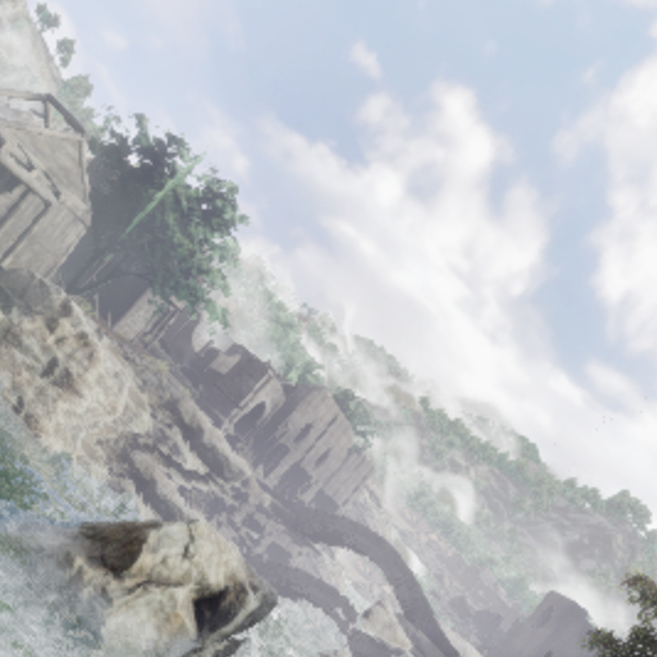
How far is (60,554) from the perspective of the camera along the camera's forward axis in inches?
601

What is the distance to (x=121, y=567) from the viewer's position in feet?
51.8

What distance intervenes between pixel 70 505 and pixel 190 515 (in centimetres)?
1463

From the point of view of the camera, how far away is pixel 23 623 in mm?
14896

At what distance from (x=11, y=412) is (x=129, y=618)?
47.0 feet

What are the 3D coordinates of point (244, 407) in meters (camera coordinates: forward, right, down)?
(62.47, -7.06, 6.05)

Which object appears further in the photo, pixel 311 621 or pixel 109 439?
pixel 311 621

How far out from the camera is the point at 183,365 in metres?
75.8

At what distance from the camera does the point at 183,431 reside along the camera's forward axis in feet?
151

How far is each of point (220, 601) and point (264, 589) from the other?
53.3 inches

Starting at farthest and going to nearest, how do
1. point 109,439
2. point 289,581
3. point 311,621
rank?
point 289,581, point 311,621, point 109,439

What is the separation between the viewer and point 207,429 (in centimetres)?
4626

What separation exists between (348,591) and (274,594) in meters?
52.4

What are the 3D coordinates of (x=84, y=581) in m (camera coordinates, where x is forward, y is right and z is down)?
(15.03, -4.77, 4.83)

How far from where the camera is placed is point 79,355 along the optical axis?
3411 centimetres

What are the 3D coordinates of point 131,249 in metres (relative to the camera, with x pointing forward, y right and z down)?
(46.93, -12.34, -4.89)

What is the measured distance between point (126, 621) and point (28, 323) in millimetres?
20488

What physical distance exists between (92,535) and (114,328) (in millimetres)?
40291

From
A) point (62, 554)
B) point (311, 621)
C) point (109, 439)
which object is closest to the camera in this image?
point (62, 554)

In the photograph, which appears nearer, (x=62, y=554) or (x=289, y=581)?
(x=62, y=554)

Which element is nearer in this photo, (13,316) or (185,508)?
(13,316)

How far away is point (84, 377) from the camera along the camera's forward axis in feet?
111

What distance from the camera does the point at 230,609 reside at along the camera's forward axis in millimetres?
18513
